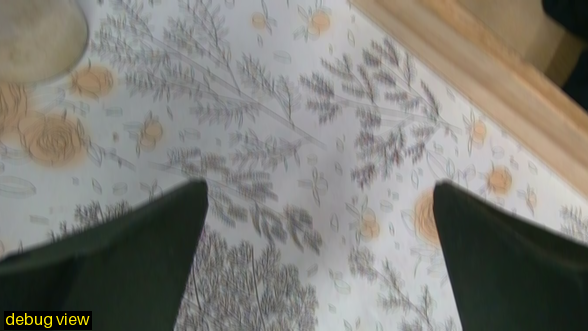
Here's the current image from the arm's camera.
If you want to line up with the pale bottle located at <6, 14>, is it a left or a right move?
left
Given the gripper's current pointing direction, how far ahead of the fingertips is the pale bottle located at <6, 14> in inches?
2.4
